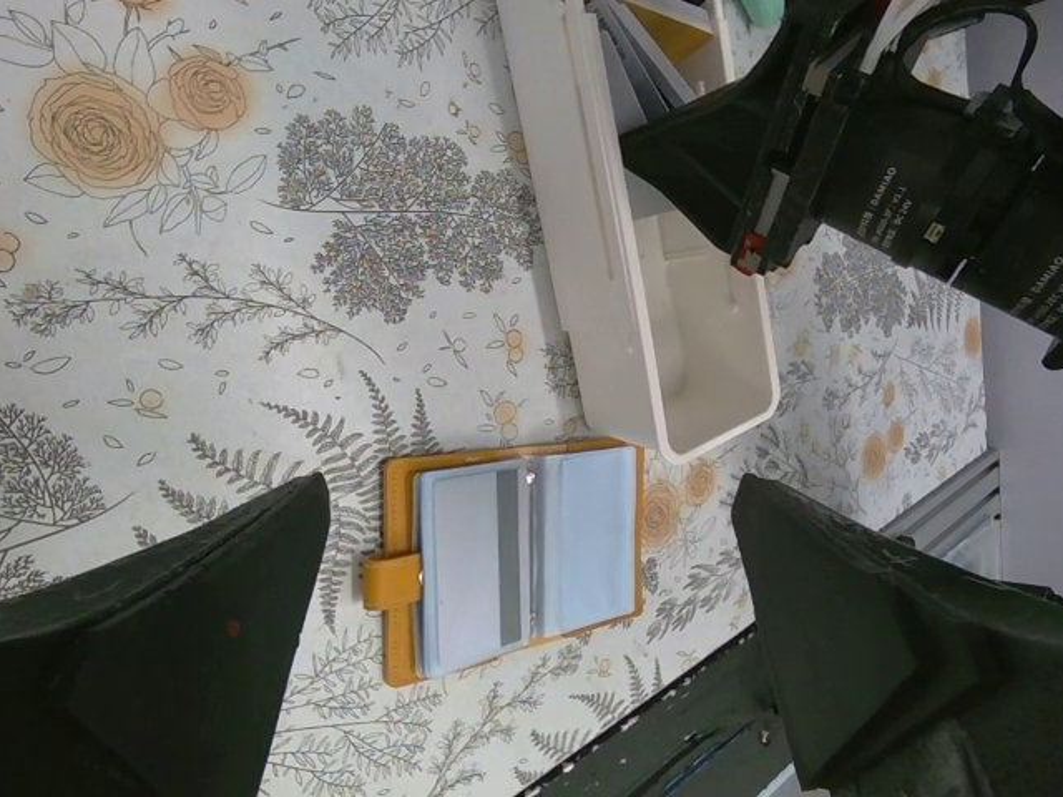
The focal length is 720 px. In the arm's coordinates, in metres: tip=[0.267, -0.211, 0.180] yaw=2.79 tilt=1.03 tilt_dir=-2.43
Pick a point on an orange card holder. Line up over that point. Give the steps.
Orange card holder: at (394, 588)
Spot straight below the gripper: (269, 444)
Error right in the image ~ 0.049 m
Error up in the image ~ -0.063 m
Image right, in the arm's axes = (cos(yaw), sin(yaw)) = (cos(2.79), sin(2.79)) = (-0.939, 0.344)
Image up, in the arm's axes = (-sin(yaw), cos(yaw)) = (-0.344, -0.939)
Move = error right * image right + error up * image up = 0.049 * (-0.939, 0.344) + (-0.063) * (-0.344, -0.939) = (-0.024, 0.076) m
Goal = tip + move = (0.267, -0.211) + (-0.024, 0.076) = (0.243, -0.135) m
Distance to move = sqrt((-0.024)**2 + 0.076**2) = 0.080 m
Lined up already (within 0.02 m)? 0.080 >= 0.02, so no
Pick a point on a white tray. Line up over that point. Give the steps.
White tray: at (668, 324)
Spot straight below the gripper: (269, 444)
Error right in the image ~ 0.225 m
Error up in the image ~ 0.059 m
Image right, in the arm's axes = (cos(yaw), sin(yaw)) = (cos(2.79), sin(2.79)) = (-0.939, 0.344)
Image up, in the arm's axes = (-sin(yaw), cos(yaw)) = (-0.344, -0.939)
Move = error right * image right + error up * image up = 0.225 * (-0.939, 0.344) + 0.059 * (-0.344, -0.939) = (-0.232, 0.022) m
Goal = tip + move = (0.267, -0.211) + (-0.232, 0.022) = (0.035, -0.189) m
Distance to move = sqrt((-0.232)**2 + 0.022**2) = 0.233 m
Lined up already (within 0.02 m)? 0.233 >= 0.02, so no
